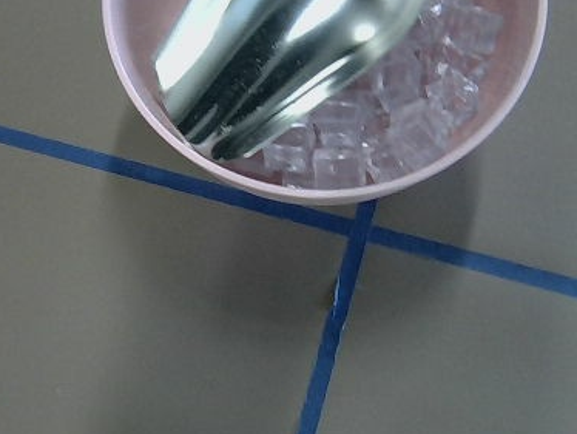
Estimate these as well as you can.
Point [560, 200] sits 40.2 centimetres from the camera.
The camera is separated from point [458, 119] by 36.0 centimetres.
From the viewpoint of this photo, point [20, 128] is 41.6 centimetres away.
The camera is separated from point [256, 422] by 37.3 centimetres.
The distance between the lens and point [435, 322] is 38.6 centimetres.
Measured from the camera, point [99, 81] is 42.3 centimetres away.
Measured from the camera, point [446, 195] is 40.3 centimetres away.
